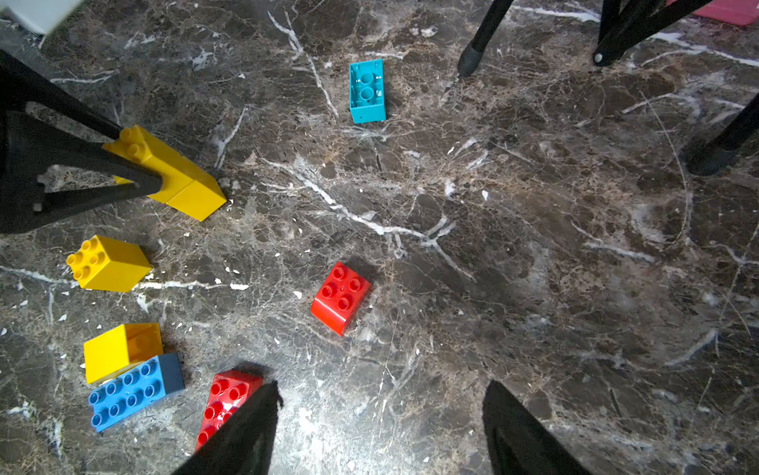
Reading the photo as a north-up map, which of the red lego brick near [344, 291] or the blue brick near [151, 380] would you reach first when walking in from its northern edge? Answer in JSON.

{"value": "the red lego brick"}

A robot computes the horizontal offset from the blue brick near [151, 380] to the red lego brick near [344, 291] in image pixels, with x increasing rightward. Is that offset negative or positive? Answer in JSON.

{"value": "positive"}

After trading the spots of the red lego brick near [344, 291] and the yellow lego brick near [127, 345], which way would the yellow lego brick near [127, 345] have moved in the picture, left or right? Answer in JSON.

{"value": "right"}

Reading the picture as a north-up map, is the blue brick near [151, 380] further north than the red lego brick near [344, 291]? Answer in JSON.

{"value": "no"}

